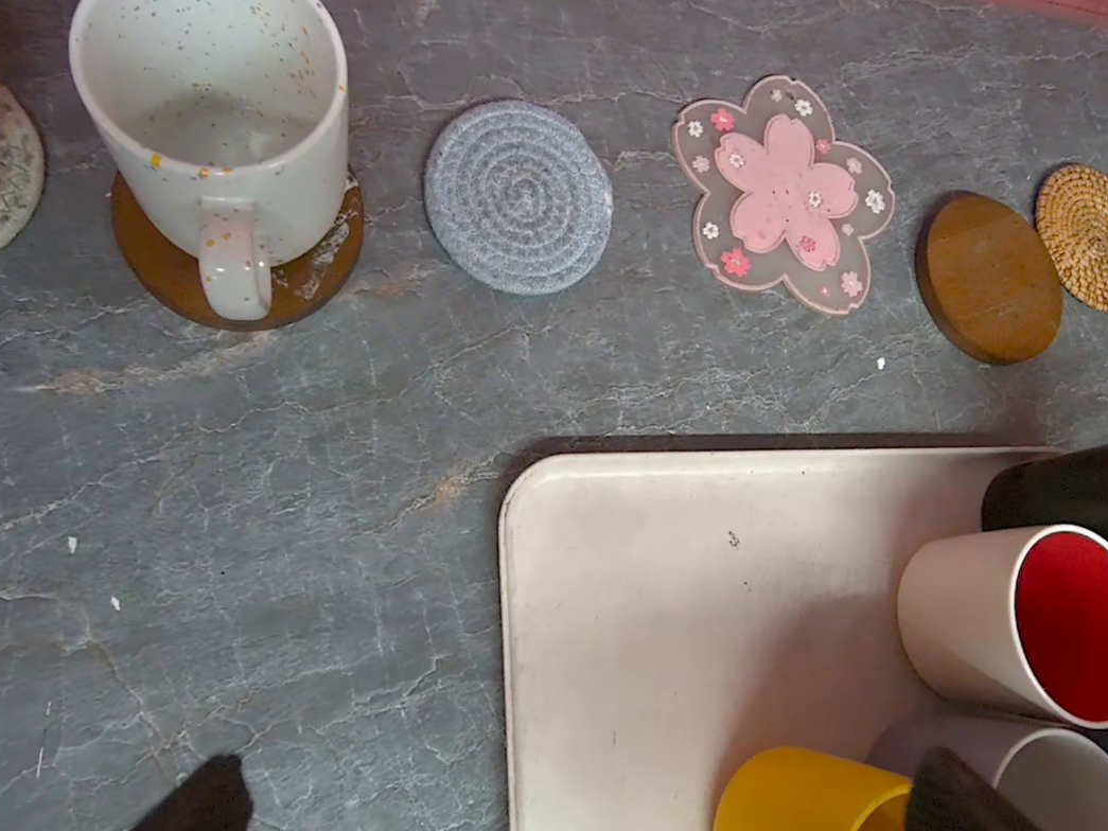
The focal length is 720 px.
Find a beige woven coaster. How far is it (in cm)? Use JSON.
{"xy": [1090, 224], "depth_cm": 52.1}
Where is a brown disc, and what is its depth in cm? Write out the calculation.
Position in the image: (984, 264)
Edges: (951, 201), (1023, 359)
Size in pixels = sqrt((1023 - 951)^2 + (359 - 201)^2) = 174 px
Physical size ≈ 10.8 cm
Distance = focal length * physical size / size in pixels = 720 * 10.8 / 174 = 44.7 cm
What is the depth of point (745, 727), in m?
0.35
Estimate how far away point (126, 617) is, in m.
0.29
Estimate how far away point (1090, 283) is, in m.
0.51
